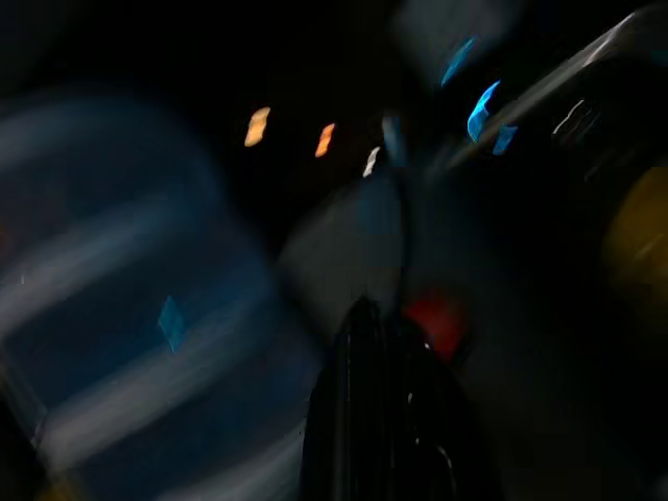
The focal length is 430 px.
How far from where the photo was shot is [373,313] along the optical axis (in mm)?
101

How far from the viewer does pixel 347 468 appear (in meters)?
0.068

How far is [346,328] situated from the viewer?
0.320 feet

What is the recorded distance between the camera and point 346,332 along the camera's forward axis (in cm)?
9.6
